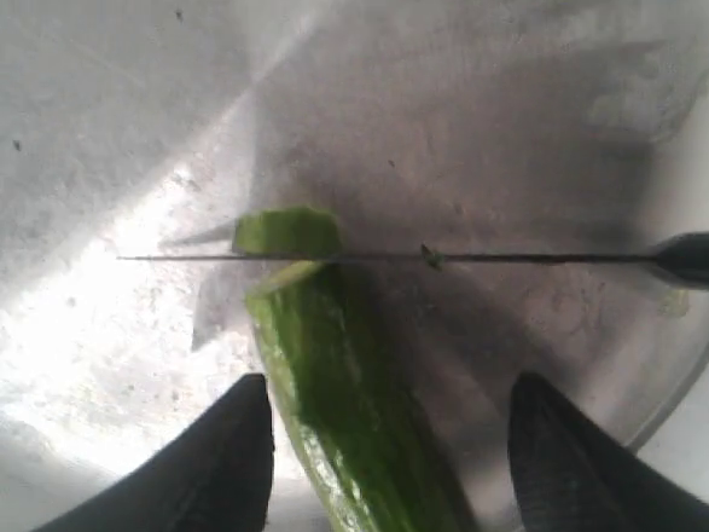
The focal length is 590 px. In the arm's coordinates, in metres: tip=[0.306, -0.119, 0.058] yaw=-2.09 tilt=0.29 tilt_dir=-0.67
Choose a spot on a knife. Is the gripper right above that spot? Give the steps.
Knife: pixel (364, 256)
Spot straight below the gripper: (389, 395)
Gap right in the picture ≈ -0.006 m
Gap up in the picture ≈ 0.030 m
Picture right, in the arm's axes = (cos(yaw), sin(yaw)) = (cos(-2.09), sin(-2.09)) = (-0.496, -0.868)
Picture up, in the arm's axes = (-sin(yaw), cos(yaw)) = (0.868, -0.496)
Move = gap right * picture right + gap up * picture up = -0.006 * (-0.496, -0.868) + 0.030 * (0.868, -0.496) = (0.029, -0.010) m
Target = tip + move = (0.306, -0.119) + (0.029, -0.010) = (0.335, -0.129) m
Length of the move = sqrt(0.029^2 + (-0.010)^2) = 0.031 m
Lined up (within 0.02 m)? 0.031 >= 0.02, so no
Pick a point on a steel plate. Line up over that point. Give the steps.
Steel plate: pixel (519, 129)
Spot straight below the gripper: (389, 395)
Gap right in the picture ≈ 0.033 m
Gap up in the picture ≈ 0.061 m
Picture right, in the arm's axes = (cos(yaw), sin(yaw)) = (cos(-2.09), sin(-2.09)) = (-0.496, -0.868)
Picture up, in the arm's axes = (-sin(yaw), cos(yaw)) = (0.868, -0.496)
Move = gap right * picture right + gap up * picture up = 0.033 * (-0.496, -0.868) + 0.061 * (0.868, -0.496) = (0.037, -0.059) m
Target = tip + move = (0.306, -0.119) + (0.037, -0.059) = (0.343, -0.178) m
Length of the move = sqrt(0.037^2 + (-0.059)^2) = 0.070 m
Already lined up (within 0.02 m)? 0.070 >= 0.02, so no
